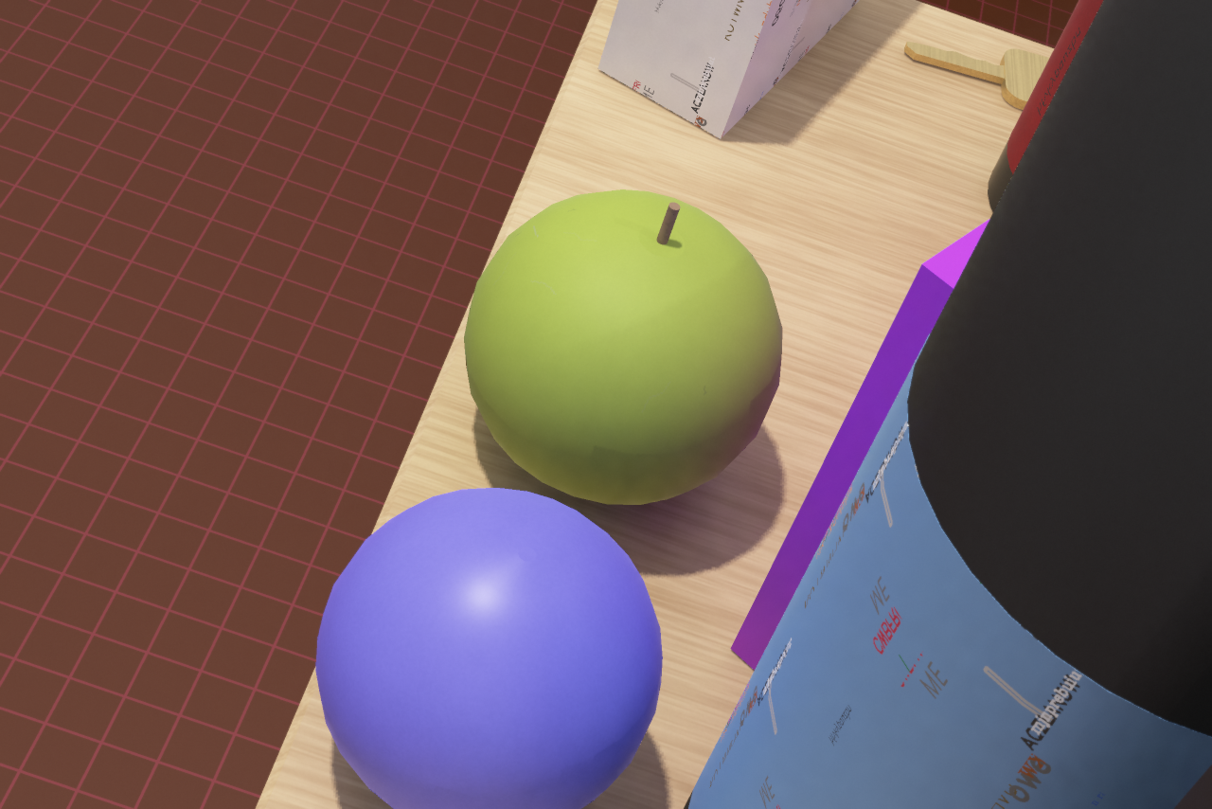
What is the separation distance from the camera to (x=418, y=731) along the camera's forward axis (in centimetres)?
34.8

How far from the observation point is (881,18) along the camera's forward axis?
2.060 feet

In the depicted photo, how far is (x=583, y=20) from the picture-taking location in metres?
2.22

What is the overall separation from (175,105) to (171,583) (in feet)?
1.95

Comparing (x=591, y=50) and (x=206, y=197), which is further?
(x=206, y=197)

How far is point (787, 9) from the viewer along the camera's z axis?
1.802 feet

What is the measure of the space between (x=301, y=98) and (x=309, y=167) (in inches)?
4.19

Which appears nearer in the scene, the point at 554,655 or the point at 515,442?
the point at 554,655

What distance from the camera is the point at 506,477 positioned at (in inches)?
17.96

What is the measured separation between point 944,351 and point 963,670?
0.140 ft

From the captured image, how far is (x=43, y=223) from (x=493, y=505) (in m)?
1.53

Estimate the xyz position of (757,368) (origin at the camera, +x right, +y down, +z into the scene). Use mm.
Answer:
(33, -8, 427)

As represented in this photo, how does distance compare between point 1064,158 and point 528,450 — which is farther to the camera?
point 528,450

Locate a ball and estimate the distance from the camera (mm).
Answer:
[489,656], 346 mm

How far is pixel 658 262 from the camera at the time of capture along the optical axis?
1.374 feet

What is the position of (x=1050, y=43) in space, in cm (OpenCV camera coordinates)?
(55.4, -45.0, 243.6)

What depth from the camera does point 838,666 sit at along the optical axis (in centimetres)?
28.9

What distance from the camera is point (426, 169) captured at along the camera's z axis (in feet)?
6.51
